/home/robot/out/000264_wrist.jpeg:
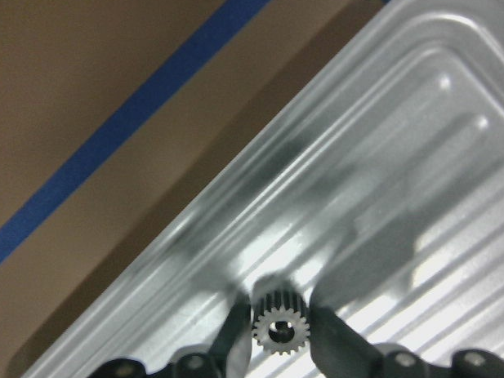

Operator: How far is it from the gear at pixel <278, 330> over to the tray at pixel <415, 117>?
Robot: 0.091 m
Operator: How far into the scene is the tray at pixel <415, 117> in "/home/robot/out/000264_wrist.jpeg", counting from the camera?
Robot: 0.130 m
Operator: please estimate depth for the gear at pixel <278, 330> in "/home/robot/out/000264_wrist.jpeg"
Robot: 0.144 m
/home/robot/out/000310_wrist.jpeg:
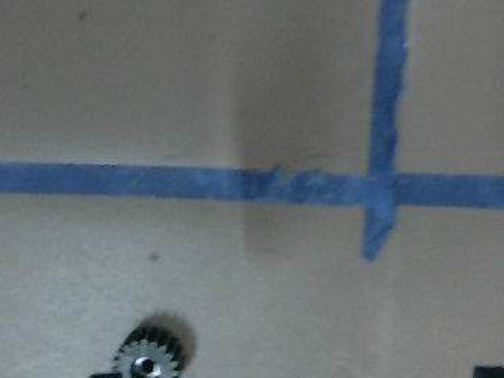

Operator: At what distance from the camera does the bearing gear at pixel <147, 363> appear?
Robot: 0.216 m
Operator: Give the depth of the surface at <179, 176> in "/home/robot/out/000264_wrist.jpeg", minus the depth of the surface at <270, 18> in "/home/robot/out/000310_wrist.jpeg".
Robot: -0.054 m
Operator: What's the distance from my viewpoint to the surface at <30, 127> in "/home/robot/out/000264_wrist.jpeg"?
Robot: 0.142 m
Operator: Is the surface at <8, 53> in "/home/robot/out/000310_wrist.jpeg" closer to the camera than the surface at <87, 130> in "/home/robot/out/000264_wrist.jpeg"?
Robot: no
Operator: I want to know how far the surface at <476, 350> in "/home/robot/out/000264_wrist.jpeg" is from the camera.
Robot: 0.102 m
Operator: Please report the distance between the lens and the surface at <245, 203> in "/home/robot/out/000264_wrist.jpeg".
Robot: 0.141 m
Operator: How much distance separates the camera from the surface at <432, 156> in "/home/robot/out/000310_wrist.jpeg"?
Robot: 0.200 m
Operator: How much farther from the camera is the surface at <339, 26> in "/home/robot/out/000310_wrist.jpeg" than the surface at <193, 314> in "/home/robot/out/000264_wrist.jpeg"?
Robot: 0.040 m
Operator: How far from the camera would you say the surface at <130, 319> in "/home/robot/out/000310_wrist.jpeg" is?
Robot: 0.218 m
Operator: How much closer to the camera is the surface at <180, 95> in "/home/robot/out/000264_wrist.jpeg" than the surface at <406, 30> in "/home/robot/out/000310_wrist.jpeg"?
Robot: 0.058 m
